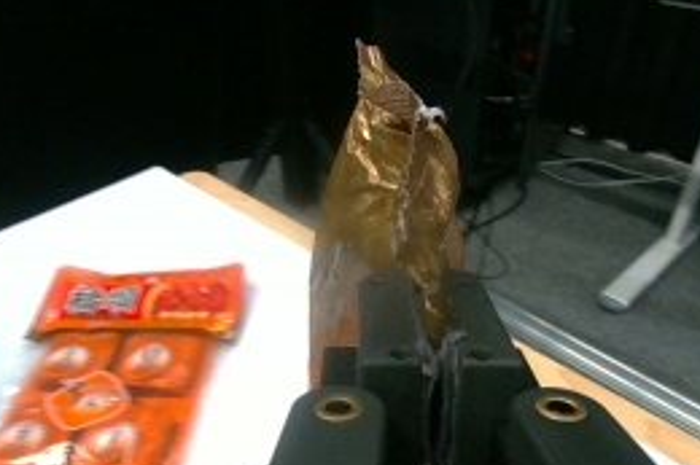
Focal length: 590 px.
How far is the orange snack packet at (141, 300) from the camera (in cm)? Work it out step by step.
True span ~ 18.6 cm
Edges: (43, 302), (243, 299)
Span in the image = sqrt((243 - 43)**2 + (302 - 299)**2) = 200 px
Distance from the camera = focal length * true span / span in the image = 590 * 18.6 / 200 = 54.9 cm
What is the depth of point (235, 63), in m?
1.602
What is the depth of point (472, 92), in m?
1.563
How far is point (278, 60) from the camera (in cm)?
157.2
